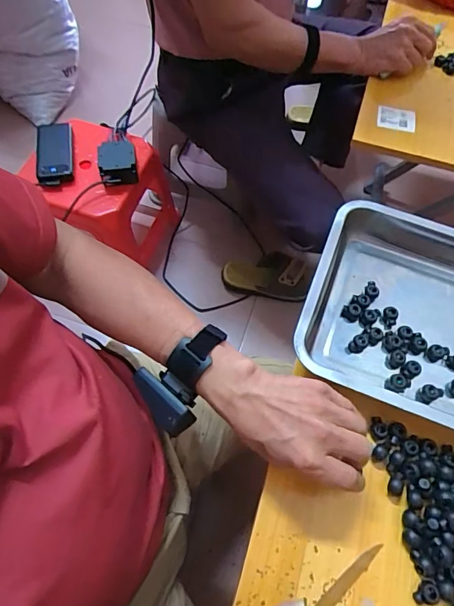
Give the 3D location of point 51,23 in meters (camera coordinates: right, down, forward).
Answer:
(-0.509, -0.812, 1.196)

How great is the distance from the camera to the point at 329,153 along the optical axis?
1.179 meters

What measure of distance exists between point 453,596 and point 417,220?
0.392 meters

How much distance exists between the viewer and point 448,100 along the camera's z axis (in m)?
0.692

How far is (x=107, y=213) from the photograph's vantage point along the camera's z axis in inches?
34.12

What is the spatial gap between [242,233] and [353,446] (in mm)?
866

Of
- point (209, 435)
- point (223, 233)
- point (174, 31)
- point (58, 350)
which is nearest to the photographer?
point (58, 350)

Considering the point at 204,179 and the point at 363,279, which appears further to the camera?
the point at 204,179

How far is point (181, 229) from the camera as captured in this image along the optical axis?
116.6cm

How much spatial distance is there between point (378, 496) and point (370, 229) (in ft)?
1.024

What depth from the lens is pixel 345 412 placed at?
0.365m

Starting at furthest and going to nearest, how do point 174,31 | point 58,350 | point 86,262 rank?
point 174,31 > point 86,262 > point 58,350

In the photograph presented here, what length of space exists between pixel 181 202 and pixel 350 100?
51.8 centimetres

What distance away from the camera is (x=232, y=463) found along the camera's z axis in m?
1.014

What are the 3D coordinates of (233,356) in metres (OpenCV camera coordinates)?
(0.006, 0.051, 0.387)

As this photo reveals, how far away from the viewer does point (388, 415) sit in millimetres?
460

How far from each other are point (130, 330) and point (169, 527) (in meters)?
0.232

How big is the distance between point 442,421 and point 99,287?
35.4 cm

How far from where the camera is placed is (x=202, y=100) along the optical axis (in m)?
0.834

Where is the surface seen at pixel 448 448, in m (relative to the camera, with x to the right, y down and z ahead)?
(0.225, 0.148, 0.418)

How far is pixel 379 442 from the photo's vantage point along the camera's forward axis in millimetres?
419

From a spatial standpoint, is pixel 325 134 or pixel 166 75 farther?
pixel 325 134

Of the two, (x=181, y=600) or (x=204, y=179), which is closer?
(x=181, y=600)
